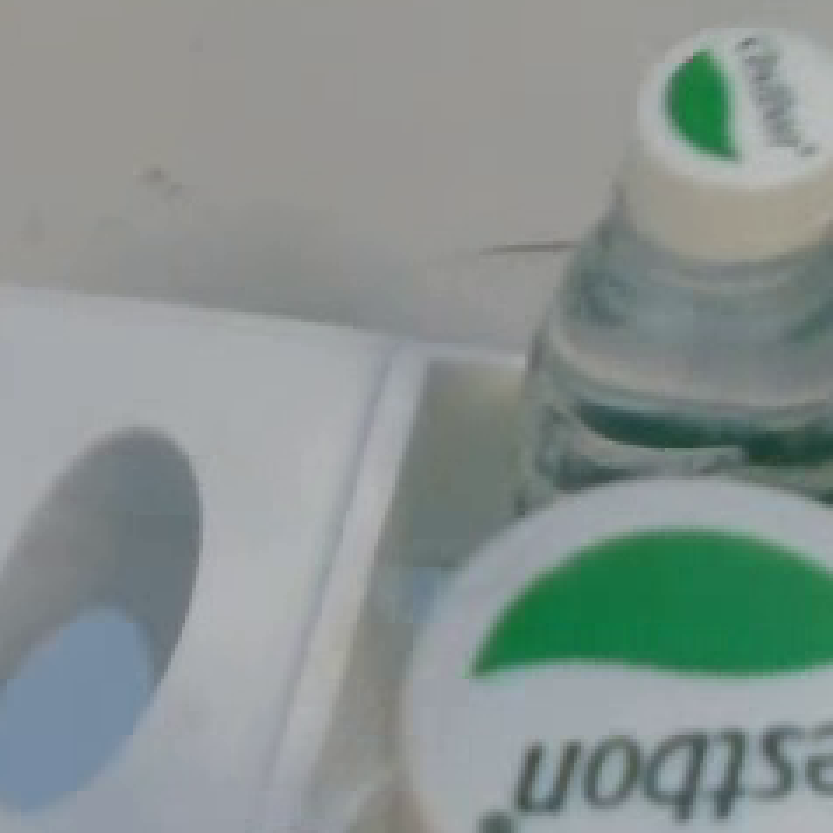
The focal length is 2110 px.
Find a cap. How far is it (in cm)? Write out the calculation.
Pixel: (754, 113)
Endpoints: (720, 260), (770, 31)
Span in pixels = sqrt((770 - 720)^2 + (260 - 31)^2) = 234 px
Real span ≈ 3.4 cm
Distance from the camera = focal length * real span / span in pixels = 2110 * 3.4 / 234 = 30.7 cm
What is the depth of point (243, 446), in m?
0.427
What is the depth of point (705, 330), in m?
0.332
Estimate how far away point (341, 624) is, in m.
0.399
